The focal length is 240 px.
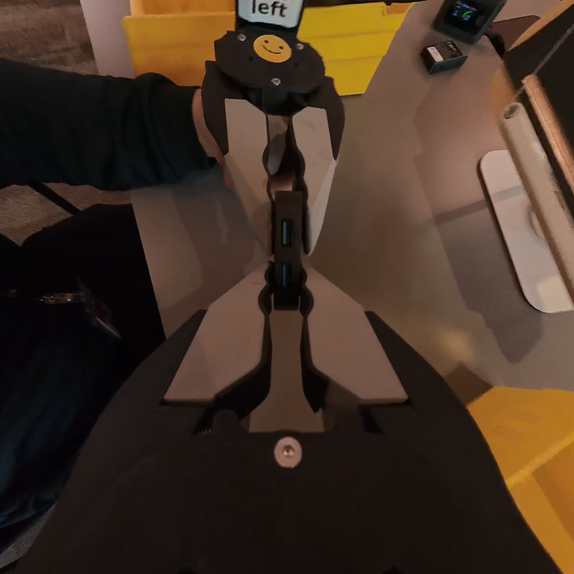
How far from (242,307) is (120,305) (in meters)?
0.381

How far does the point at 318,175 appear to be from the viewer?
0.147 m

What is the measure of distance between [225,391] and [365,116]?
39.8 cm

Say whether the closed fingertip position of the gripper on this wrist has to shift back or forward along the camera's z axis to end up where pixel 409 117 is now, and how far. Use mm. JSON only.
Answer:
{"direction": "forward", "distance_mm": 186}

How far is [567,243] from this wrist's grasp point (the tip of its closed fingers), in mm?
249

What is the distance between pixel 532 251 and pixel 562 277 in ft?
0.351

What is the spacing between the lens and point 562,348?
11.25 inches

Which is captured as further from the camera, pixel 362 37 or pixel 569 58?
pixel 362 37

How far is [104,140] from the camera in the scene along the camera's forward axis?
0.241 metres

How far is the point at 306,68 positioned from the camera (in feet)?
0.540

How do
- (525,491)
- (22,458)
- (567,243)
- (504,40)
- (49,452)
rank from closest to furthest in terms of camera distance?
(567,243) < (525,491) < (22,458) < (49,452) < (504,40)

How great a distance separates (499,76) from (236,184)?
31.6cm

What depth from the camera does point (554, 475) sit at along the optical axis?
0.240 meters

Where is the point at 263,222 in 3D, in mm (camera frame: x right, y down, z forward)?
(-13, -37, 137)

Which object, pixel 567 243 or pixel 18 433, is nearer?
pixel 567 243

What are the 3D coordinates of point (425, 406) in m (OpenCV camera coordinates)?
(0.036, 0.031, 0.062)

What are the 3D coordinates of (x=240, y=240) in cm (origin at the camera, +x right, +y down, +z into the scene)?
(-5.4, -5.4, 28.3)

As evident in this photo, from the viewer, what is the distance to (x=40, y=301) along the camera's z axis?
0.298 metres

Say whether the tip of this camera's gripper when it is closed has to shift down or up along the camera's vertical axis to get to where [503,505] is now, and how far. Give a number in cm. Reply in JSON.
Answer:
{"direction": "down", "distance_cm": 5.6}

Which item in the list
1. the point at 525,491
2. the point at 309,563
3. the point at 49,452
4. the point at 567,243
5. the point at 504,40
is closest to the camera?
the point at 309,563

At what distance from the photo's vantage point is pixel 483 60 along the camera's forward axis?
1.224 feet

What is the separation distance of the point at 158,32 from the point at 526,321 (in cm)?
49.6

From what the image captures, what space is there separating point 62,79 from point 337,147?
275 millimetres

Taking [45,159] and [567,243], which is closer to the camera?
[567,243]

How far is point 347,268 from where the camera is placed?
11.25 inches

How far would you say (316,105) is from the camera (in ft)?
0.533

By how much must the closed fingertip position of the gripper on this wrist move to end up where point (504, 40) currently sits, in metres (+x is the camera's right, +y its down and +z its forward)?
(0.348, -0.380, 0.232)
